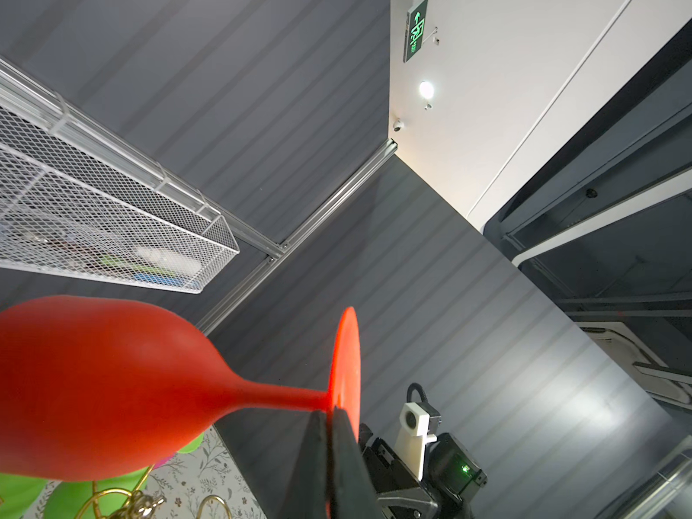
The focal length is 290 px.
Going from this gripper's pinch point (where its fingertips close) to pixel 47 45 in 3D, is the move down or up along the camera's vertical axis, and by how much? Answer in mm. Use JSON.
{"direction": "up", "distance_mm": 242}

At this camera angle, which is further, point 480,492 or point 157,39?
point 480,492

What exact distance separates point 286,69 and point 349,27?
135mm

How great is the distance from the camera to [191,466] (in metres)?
0.672

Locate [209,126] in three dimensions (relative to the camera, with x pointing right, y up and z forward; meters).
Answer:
(-0.215, 0.194, 0.442)

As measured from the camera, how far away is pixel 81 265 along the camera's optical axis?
0.312 m

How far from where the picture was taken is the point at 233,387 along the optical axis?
0.126 meters

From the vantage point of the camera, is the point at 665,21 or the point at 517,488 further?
the point at 665,21

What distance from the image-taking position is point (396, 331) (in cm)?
85.4

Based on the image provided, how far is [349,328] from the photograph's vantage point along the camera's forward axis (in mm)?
144

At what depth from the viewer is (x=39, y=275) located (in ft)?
1.367

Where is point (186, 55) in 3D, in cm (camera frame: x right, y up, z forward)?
(-19.9, 23.7, 34.8)

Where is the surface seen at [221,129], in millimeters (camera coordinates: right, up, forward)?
(-204, 198, 460)

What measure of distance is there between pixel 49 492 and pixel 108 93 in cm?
57.6

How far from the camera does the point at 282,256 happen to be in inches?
36.57

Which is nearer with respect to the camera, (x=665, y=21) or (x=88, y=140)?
(x=88, y=140)

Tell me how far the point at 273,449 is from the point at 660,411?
3.238ft

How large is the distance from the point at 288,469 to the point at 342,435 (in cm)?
93.4

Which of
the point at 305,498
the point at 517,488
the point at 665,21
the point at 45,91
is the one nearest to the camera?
the point at 305,498

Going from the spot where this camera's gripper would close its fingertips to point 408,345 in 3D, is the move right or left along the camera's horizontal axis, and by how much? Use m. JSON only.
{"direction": "right", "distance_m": 0.180}

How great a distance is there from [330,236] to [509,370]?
605 millimetres

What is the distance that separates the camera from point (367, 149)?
883mm

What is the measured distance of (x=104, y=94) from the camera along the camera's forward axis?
316 millimetres

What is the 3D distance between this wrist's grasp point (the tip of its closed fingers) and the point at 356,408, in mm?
50

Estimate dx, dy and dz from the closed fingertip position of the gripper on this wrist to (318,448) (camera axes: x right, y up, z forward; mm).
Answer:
(0, 6, -20)

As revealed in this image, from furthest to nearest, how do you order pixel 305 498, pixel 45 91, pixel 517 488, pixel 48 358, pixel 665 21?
pixel 665 21
pixel 517 488
pixel 45 91
pixel 48 358
pixel 305 498

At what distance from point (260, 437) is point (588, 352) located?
920 mm
